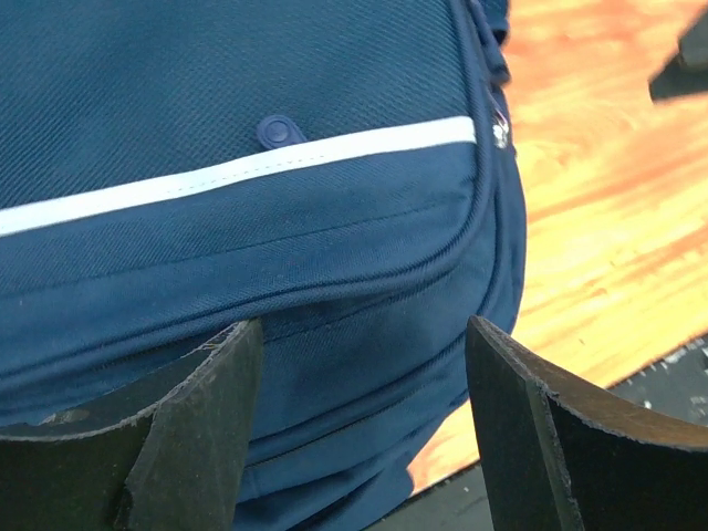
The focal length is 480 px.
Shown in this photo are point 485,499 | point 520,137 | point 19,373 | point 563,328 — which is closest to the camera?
point 19,373

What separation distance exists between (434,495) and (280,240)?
196mm

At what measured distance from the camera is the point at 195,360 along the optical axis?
0.344ft

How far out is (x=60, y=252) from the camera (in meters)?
0.15

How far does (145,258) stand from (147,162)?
0.03 meters

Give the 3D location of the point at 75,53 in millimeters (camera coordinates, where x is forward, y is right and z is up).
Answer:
(169, -98, 74)

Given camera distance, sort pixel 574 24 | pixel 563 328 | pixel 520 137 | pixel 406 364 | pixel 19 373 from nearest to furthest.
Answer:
pixel 19 373
pixel 406 364
pixel 563 328
pixel 520 137
pixel 574 24

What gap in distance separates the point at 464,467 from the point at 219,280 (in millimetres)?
207

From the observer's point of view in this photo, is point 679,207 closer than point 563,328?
No

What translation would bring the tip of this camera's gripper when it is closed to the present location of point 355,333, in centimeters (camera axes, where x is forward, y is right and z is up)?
(2.0, -0.2, -0.5)

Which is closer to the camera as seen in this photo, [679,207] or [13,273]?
[13,273]

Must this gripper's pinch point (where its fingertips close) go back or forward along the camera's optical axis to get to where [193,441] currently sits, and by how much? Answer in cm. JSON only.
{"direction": "back", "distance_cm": 6.1}

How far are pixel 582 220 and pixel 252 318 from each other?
11.28 inches

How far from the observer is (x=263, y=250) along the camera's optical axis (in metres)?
0.16

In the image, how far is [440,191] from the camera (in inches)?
6.74

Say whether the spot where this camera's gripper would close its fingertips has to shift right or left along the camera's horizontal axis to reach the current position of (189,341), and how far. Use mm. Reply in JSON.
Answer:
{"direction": "left", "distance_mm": 54}

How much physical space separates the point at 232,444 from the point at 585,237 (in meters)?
0.31

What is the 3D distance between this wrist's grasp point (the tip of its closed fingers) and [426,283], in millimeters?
33

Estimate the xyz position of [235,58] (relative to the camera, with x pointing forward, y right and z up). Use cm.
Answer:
(17.7, -4.4, 7.7)

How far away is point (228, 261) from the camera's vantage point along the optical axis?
0.508 feet

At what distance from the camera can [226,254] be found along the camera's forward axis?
156 millimetres

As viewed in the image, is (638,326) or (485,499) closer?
(485,499)

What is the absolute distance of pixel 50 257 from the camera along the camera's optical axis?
150 mm

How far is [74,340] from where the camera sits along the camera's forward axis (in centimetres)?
14.4

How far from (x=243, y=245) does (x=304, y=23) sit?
0.09 m

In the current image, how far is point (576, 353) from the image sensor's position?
0.32 meters

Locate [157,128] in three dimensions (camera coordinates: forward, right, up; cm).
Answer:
(16.7, -6.8, 4.7)
